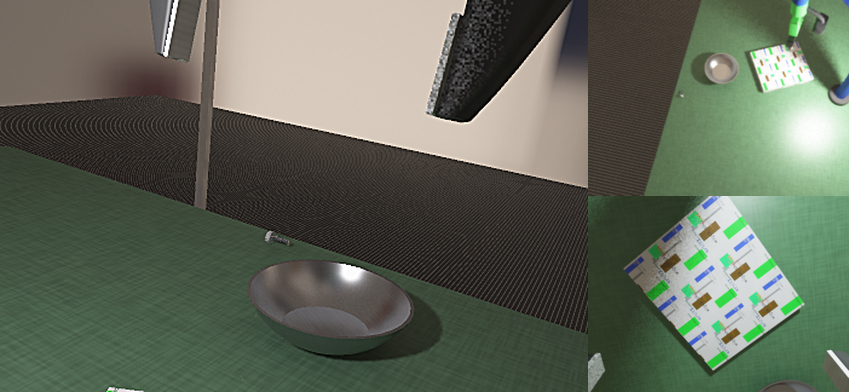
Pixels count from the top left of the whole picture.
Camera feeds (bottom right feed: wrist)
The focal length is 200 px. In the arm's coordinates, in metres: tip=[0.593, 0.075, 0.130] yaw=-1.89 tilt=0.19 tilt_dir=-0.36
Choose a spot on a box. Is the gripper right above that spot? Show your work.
Box: pixel (715, 281)
Where the gripper would land: (713, 287)
Error right in the picture ≈ 0.002 m
Error up in the picture ≈ 0.009 m
Picture right, in the arm's axes = (cos(yaw), sin(yaw)) = (cos(-1.89), sin(-1.89)) = (-0.314, -0.949)
Picture up, in the arm's axes = (-sin(yaw), cos(yaw)) = (0.949, -0.314)
Move = error right × picture right + error up × picture up = 0.002 × (-0.314, -0.949) + 0.009 × (0.949, -0.314) = (0.008, -0.005) m
Goal = tip + move = (0.593, 0.075) + (0.008, -0.005) = (0.601, 0.070) m
Distance to move = √(0.008² + (-0.005)²) = 0.009 m
Lined up (within 0.02 m)? 0.009 < 0.02, so yes
